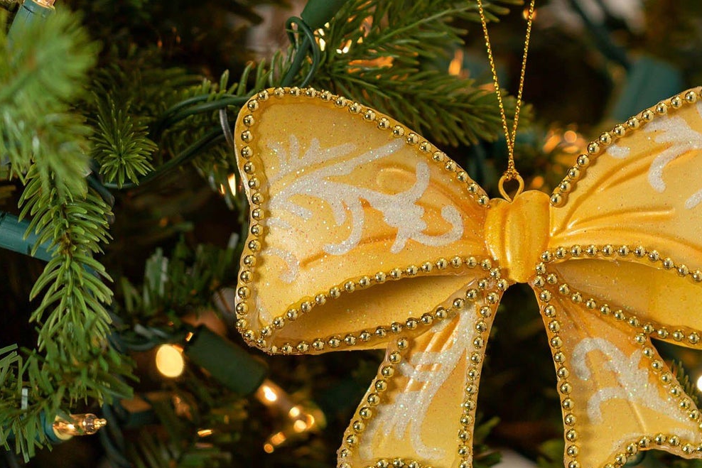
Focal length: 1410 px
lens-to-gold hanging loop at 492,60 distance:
34 cm
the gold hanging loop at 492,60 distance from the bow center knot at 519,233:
4 cm
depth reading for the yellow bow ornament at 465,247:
32 cm
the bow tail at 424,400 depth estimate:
32 cm
